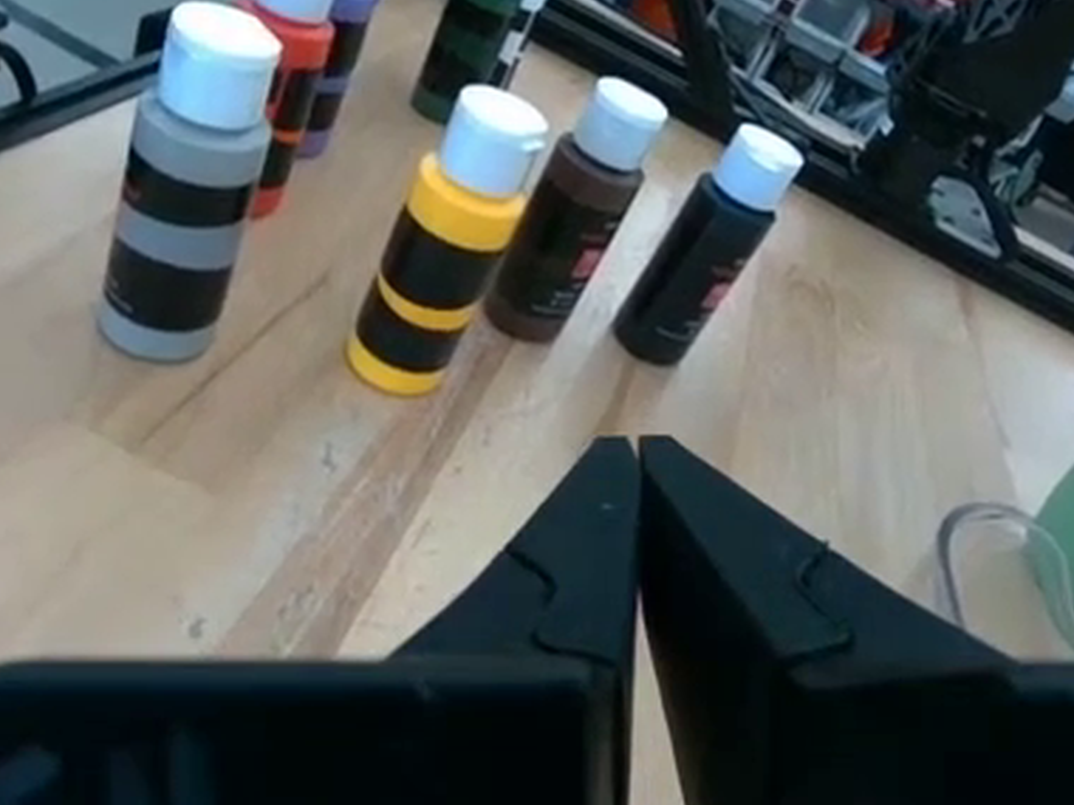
In the depth comparison of the black bottle seen at column 722, row 224 and the yellow bottle seen at column 464, row 207, the closer one is the yellow bottle.
From where the picture was taken, the brown bottle seen at column 589, row 182 is about thirty-one centimetres away.
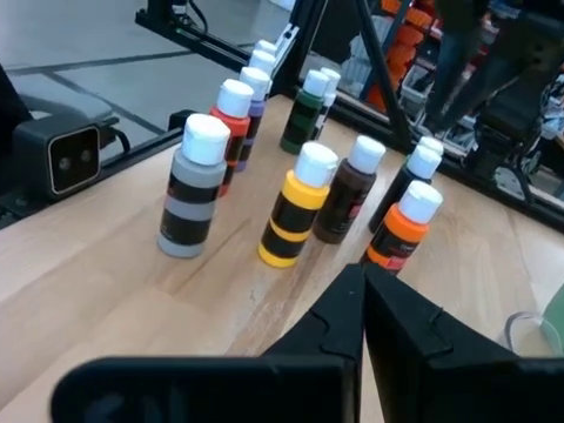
In the depth comparison of the white cap seen at column 206, row 129 and the green bottle seen at column 310, row 99, the closer one is the white cap.
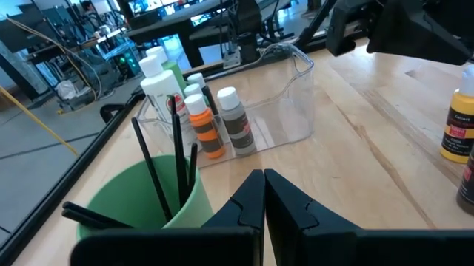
In the depth comparison of the yellow paint bottle seen at column 458, row 137 and the green bottle seen at column 157, row 51, the closer one is the yellow paint bottle.
